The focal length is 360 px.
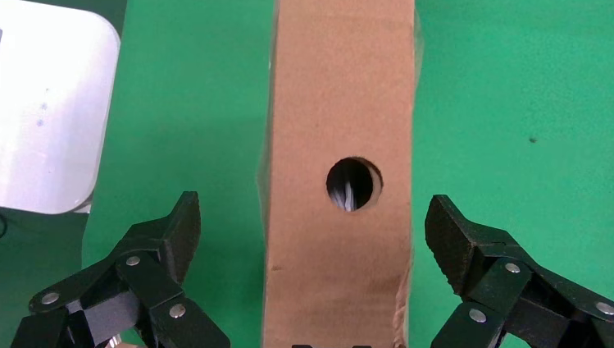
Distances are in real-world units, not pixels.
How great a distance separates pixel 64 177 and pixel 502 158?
86.4cm

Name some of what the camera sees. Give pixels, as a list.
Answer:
- cardboard box [338, 81]

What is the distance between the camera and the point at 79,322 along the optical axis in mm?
85

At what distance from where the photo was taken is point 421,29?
414mm

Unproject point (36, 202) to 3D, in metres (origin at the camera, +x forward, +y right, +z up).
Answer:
(0.789, -0.622, -0.065)

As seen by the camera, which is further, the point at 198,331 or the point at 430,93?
the point at 430,93

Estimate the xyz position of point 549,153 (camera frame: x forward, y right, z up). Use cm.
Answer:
(39.3, 26.1, 2.2)

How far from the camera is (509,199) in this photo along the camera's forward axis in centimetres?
38.7

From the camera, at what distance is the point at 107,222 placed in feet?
1.25

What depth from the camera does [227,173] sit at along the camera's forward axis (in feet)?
1.27

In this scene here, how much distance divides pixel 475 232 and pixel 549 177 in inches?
13.28

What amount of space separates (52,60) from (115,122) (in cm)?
62.5

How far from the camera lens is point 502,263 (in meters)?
0.10

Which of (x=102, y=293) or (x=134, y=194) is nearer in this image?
(x=102, y=293)

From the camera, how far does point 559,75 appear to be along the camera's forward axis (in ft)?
1.32

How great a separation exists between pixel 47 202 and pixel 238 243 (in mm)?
664

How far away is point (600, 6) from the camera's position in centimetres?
41.3

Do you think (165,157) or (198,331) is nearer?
(198,331)
